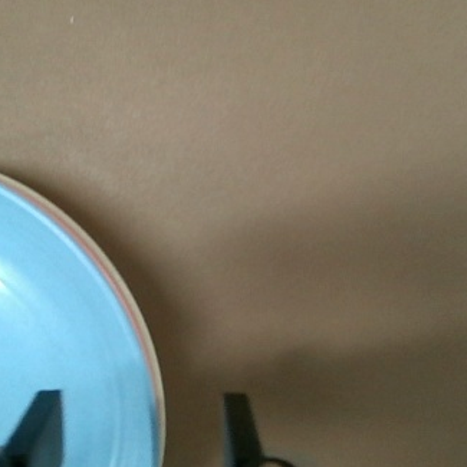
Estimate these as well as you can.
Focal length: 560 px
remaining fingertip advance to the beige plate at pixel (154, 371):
3.3cm.
